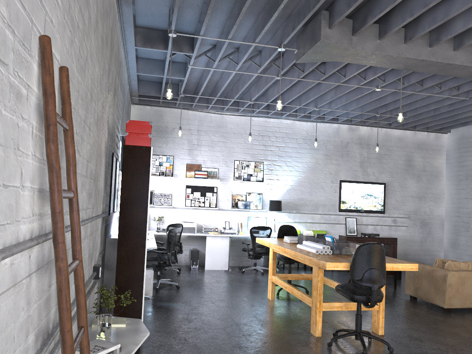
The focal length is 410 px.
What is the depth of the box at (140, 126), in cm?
426.7
